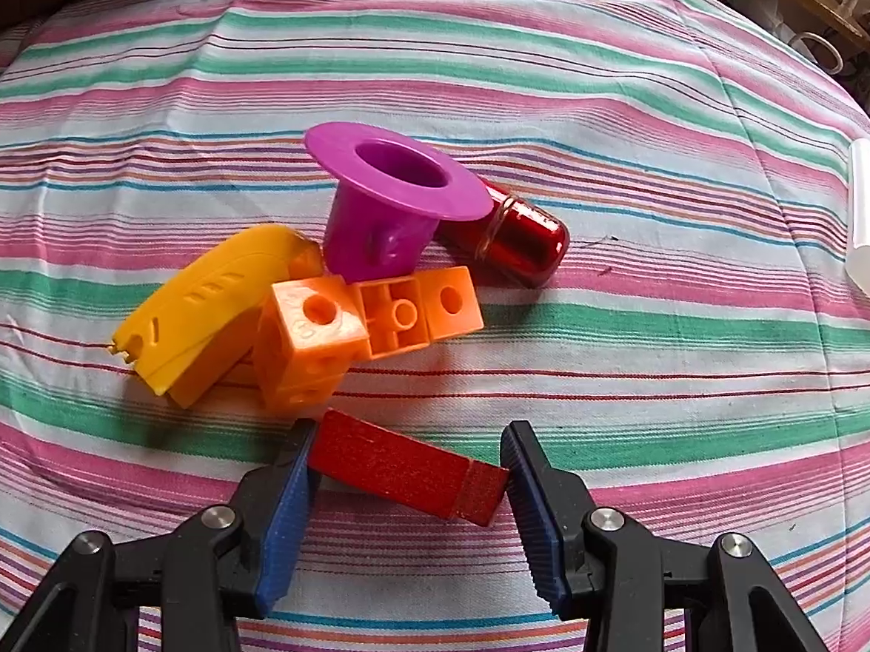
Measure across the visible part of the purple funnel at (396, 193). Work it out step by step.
Real size ≈ 4.5 cm
Endpoints: (332, 205), (479, 178)
Apparent size = sqrt((479 - 332)^2 + (205 - 178)^2) = 149 px
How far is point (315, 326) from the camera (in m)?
0.102
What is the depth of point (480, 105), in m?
0.193
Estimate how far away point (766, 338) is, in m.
0.151
